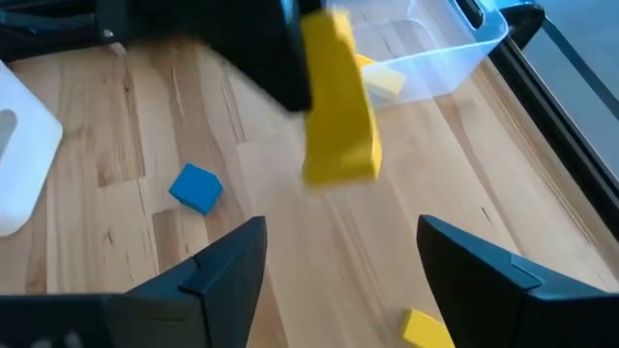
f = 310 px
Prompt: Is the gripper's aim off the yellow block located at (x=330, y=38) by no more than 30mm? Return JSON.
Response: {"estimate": false}

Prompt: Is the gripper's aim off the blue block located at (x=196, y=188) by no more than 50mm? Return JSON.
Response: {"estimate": false}

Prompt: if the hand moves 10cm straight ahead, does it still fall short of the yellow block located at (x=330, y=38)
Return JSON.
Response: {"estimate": false}

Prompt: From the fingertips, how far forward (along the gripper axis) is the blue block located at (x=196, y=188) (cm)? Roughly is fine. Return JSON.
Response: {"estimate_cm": 15}

